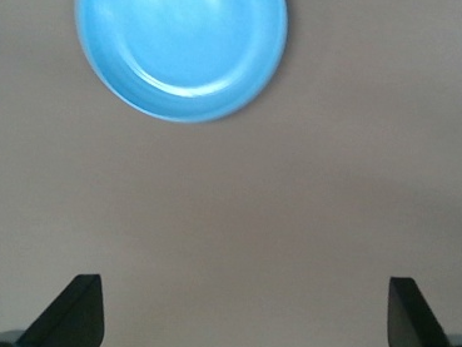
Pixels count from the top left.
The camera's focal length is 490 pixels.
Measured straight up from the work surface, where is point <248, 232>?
It's 0.0 in up.
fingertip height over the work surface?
The drop is 13.5 in.
